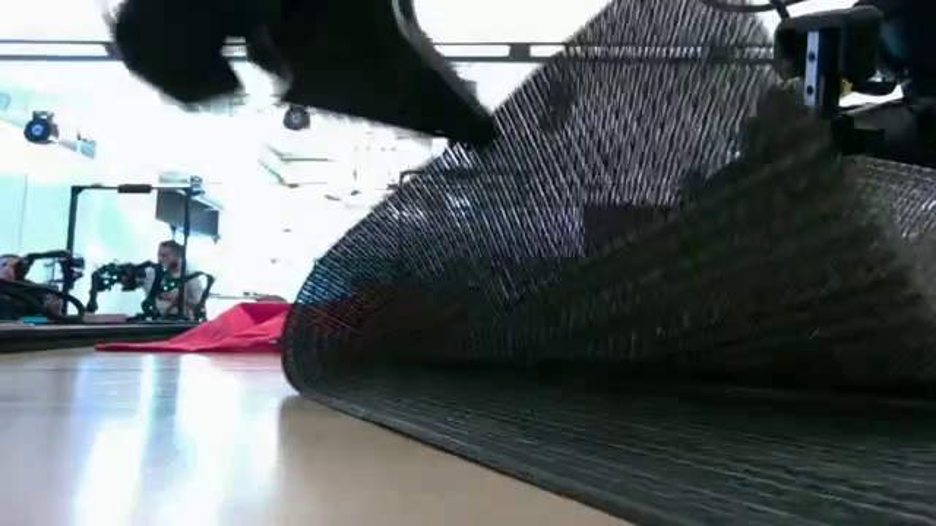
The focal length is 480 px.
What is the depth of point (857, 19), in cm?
26.0
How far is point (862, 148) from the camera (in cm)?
29.7
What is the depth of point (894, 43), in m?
0.32
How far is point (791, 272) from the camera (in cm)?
36.4
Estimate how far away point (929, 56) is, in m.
0.31
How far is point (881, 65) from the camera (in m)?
0.34
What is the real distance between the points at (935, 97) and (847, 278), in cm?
12.6
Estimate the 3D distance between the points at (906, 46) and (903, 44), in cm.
0.2
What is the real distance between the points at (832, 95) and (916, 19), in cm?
8.2
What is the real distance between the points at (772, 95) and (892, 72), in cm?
7.0
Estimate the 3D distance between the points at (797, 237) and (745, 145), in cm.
8.9
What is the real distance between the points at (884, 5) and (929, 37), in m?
0.04
